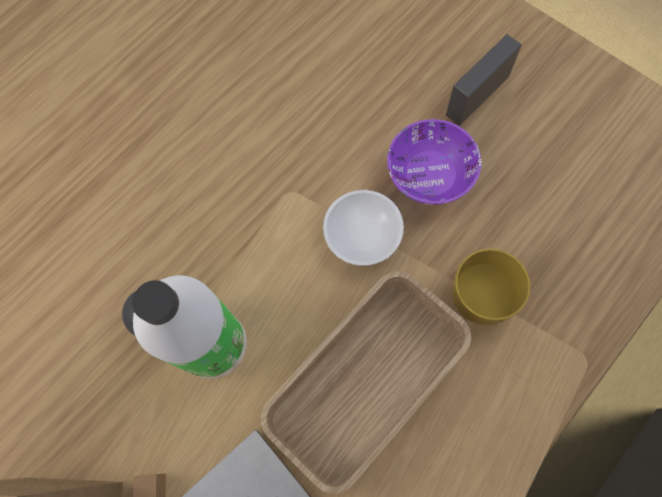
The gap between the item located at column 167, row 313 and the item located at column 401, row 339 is 5.3 cm.
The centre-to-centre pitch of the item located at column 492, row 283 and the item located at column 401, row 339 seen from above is 14.7 cm.
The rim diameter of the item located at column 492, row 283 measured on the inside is 6.6 cm.
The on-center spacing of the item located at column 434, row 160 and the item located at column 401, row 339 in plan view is 23.0 cm.
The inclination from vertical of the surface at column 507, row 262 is 4°.
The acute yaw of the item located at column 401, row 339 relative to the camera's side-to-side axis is 47°.
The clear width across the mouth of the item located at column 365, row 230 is 7.4 cm.
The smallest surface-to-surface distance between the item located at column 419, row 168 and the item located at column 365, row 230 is 1.3 cm.
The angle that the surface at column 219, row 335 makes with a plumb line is 0°.
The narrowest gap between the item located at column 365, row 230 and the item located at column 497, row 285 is 6.2 cm.
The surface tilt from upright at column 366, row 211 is 61°.
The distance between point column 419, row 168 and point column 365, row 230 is 9.0 cm.
